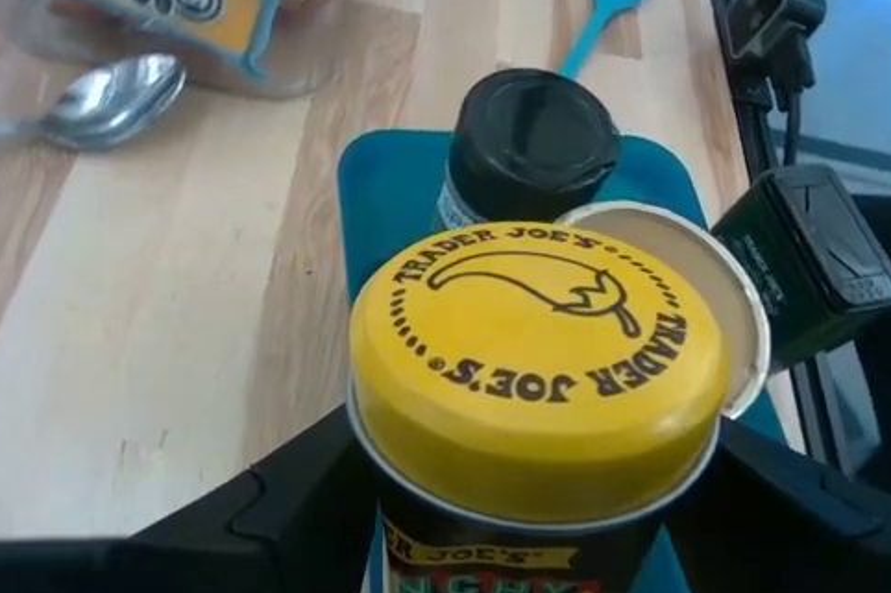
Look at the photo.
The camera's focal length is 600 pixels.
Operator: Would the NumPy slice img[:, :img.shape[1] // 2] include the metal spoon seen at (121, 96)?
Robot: Yes
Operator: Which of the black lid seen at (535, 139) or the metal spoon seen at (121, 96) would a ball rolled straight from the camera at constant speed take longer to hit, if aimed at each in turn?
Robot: The metal spoon
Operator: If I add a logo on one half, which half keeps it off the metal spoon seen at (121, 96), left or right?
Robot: Right
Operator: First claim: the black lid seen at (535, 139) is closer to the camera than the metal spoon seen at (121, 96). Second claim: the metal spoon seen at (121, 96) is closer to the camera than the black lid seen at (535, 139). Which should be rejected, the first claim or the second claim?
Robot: The second claim
